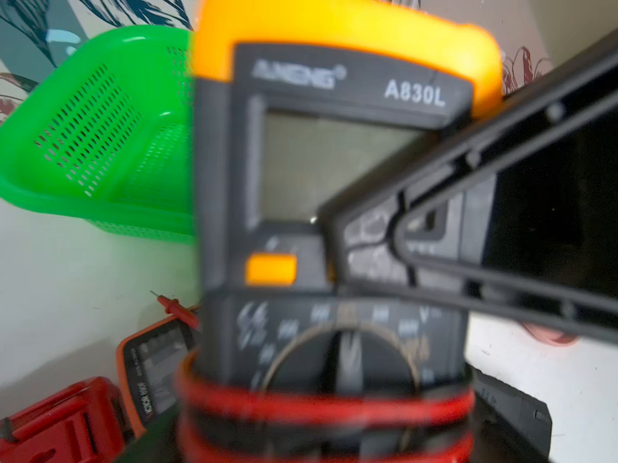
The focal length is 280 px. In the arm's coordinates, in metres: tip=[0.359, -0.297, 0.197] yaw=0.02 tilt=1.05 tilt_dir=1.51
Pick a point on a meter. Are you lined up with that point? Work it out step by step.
Meter: at (338, 150)
Where the gripper would land if it went straight down: (302, 422)
Offset right in the image ~ -0.007 m, ignoring height (the point only appears right of the landing spot because of the viewpoint)
Offset up in the image ~ 0.038 m
Image right, in the arm's axes = (cos(yaw), sin(yaw)) = (cos(0.02), sin(0.02)) = (1.000, 0.020)
Image up, in the arm's axes = (-sin(yaw), cos(yaw)) = (-0.020, 1.000)
Move = offset right * image right + offset up * image up = -0.007 * (1.000, 0.020) + 0.038 * (-0.020, 1.000) = (-0.008, 0.038) m
Goal = tip + move = (0.359, -0.297) + (-0.008, 0.038) = (0.351, -0.259) m
Length of the move = sqrt((-0.008)**2 + 0.038**2) = 0.039 m
Lined up (within 0.02 m)? 0.039 >= 0.02, so no
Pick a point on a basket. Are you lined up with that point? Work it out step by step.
Basket: at (79, 129)
Where the gripper would land if it went straight down: (302, 422)
Offset right in the image ~ -0.252 m
Offset up in the image ~ 0.249 m
Image right, in the arm's axes = (cos(yaw), sin(yaw)) = (cos(0.02), sin(0.02)) = (1.000, 0.020)
Image up, in the arm's axes = (-sin(yaw), cos(yaw)) = (-0.020, 1.000)
Move = offset right * image right + offset up * image up = -0.252 * (1.000, 0.020) + 0.249 * (-0.020, 1.000) = (-0.257, 0.244) m
Goal = tip + move = (0.359, -0.297) + (-0.257, 0.244) = (0.102, -0.053) m
Length of the move = sqrt((-0.257)**2 + 0.244**2) = 0.354 m
Lined up (within 0.02 m)? 0.354 >= 0.02, so no
